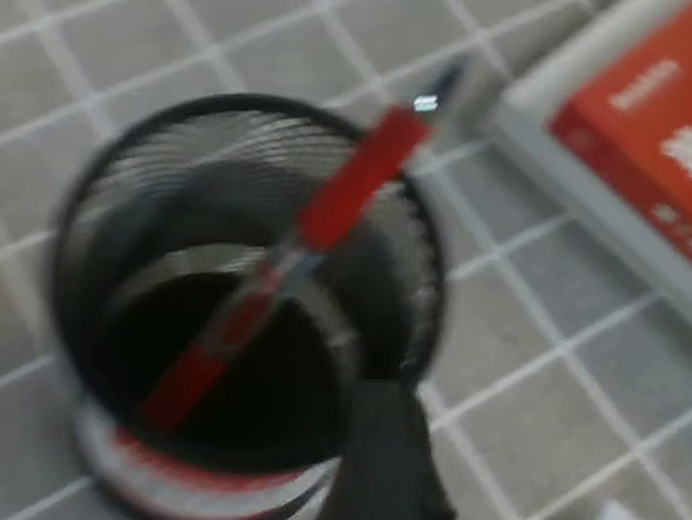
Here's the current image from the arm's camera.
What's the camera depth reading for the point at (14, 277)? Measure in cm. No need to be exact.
32
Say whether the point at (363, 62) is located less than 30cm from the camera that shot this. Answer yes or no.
No.
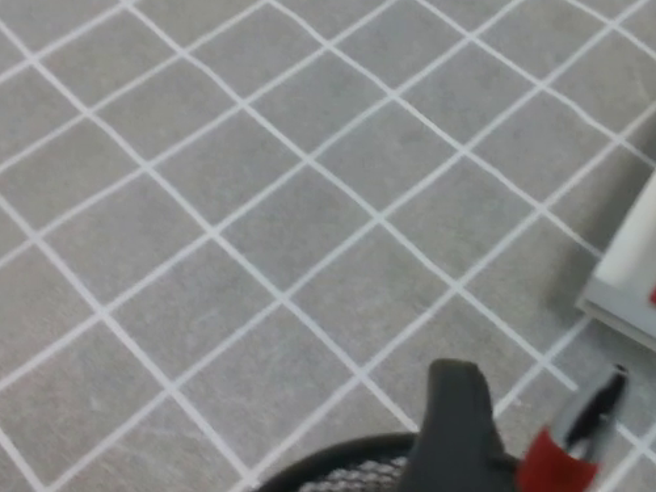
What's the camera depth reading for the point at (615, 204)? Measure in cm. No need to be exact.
29
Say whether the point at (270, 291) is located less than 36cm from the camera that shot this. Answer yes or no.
Yes.
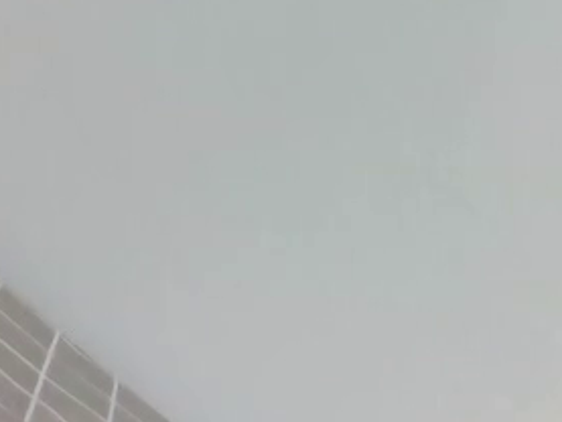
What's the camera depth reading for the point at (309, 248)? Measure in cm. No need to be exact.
76
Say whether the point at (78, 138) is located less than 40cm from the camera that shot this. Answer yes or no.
No.
